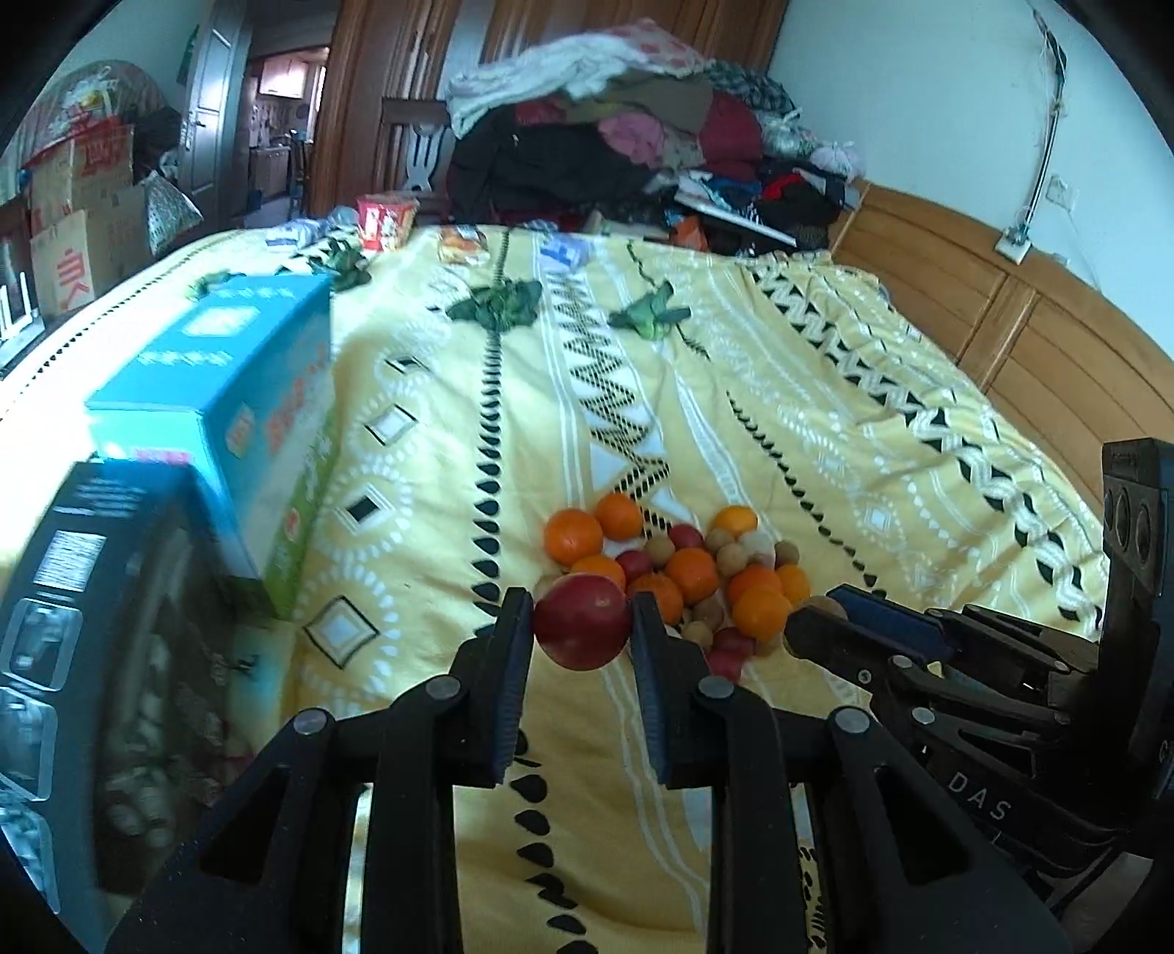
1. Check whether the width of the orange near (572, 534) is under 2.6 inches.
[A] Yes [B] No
A
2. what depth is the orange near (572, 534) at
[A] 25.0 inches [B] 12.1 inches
B
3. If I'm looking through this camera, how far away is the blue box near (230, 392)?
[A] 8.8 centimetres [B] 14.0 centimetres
B
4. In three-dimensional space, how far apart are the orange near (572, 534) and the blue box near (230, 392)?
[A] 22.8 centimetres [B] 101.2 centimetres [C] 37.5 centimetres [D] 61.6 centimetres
A
